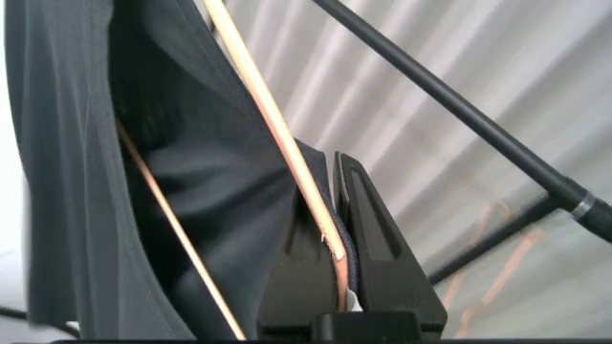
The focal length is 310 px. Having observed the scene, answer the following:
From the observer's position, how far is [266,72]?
4.768 feet

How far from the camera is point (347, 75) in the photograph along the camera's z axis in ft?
3.888

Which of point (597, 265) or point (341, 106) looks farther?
point (341, 106)

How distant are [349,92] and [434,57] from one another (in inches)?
13.30

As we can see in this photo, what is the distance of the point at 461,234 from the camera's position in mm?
1035

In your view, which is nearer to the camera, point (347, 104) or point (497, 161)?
point (497, 161)

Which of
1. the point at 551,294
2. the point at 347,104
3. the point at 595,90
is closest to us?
the point at 595,90

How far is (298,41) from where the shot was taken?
130.0 centimetres

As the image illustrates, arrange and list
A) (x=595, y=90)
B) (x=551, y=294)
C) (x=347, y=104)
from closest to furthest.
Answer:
1. (x=595, y=90)
2. (x=551, y=294)
3. (x=347, y=104)

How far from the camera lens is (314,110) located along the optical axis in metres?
1.349

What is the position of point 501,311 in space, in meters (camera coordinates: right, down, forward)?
(0.652, 0.458, 1.010)

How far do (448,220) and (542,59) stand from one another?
1.786 ft

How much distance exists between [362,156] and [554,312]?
76.6 centimetres

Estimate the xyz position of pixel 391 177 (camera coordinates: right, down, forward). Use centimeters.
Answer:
(33.6, 1.7, 118.1)

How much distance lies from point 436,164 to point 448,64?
32.2 cm

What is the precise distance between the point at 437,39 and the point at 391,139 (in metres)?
0.357

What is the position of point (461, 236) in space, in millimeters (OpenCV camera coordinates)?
(530, 214, 1035)

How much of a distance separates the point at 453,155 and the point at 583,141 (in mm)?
318

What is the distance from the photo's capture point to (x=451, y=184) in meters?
1.027

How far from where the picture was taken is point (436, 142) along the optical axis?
102.9 centimetres

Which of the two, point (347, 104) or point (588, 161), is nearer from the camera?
point (588, 161)

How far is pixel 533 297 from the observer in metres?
0.933

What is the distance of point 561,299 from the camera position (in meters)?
0.877
